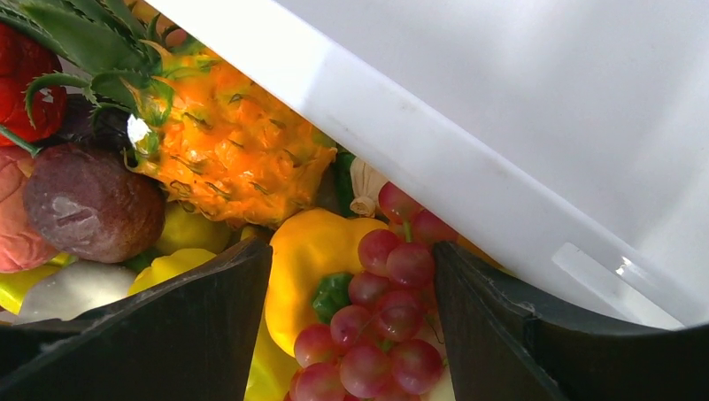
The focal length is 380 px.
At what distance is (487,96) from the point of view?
21.4cm

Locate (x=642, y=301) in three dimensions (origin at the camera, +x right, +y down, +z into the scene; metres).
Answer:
(0.068, 0.024, 0.088)

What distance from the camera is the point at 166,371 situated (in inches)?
2.73

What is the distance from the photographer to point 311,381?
13.6 centimetres

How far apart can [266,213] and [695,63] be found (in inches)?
8.86

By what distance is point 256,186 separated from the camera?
0.18 metres

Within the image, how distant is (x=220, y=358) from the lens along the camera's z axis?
9.6 centimetres

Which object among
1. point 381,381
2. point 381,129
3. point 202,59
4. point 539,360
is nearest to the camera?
point 539,360

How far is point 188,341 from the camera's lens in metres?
0.08

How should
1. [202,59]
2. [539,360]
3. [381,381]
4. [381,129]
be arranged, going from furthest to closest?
[202,59] → [381,381] → [381,129] → [539,360]

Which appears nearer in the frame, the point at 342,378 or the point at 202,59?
the point at 342,378

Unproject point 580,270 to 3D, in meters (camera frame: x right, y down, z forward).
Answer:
(0.055, 0.017, 0.091)

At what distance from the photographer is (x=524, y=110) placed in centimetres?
21.0

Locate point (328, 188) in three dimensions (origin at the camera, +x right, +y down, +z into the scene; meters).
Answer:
(-0.015, -0.007, 0.222)

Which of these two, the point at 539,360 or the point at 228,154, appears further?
the point at 228,154

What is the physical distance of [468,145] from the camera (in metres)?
0.10

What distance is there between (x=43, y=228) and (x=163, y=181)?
54mm

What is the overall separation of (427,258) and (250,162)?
92 millimetres

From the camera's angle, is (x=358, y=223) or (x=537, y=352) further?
(x=358, y=223)

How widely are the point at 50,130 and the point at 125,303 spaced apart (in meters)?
0.16

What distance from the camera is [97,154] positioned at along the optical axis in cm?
17.7

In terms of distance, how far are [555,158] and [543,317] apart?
0.522ft
